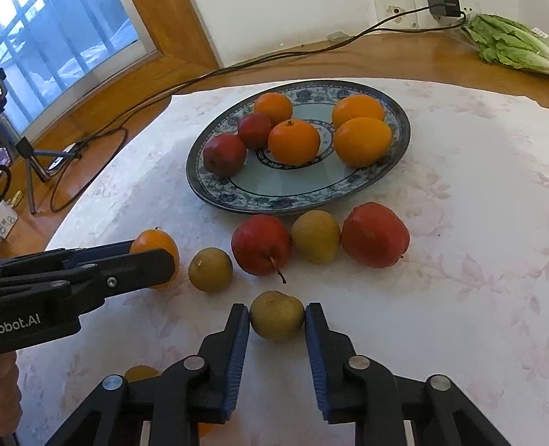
Query: What's the distance to the point at 467,129 from the camera position? Answer in inches. Use a full sentence.
Result: In camera coordinates, the point at 467,129 has a depth of 7.0 inches.
Query: What's the distance to the small yellow-brown pear @ 276,315 from the camera position? Answer in inches. Use a full sentence.
Result: In camera coordinates, the small yellow-brown pear @ 276,315 has a depth of 4.4 inches.
Query: What's the distance to the loose red apple @ 261,245 from the camera position? Answer in inches. Use a full sentence.
Result: In camera coordinates, the loose red apple @ 261,245 has a depth of 5.2 inches.
Query: What's the distance to the point at 124,63 from the camera position? Answer in inches. Use a full sentence.
Result: In camera coordinates, the point at 124,63 has a depth of 19.9 inches.
Query: What's the distance to the point at 244,394 from the camera position? Answer in inches. Use a full sentence.
Result: In camera coordinates, the point at 244,394 has a depth of 4.4 inches.
Query: What's the distance to the point at 436,270 from the camera position? Answer in inches. Use a full sentence.
Result: In camera coordinates, the point at 436,270 has a depth of 4.8 inches.
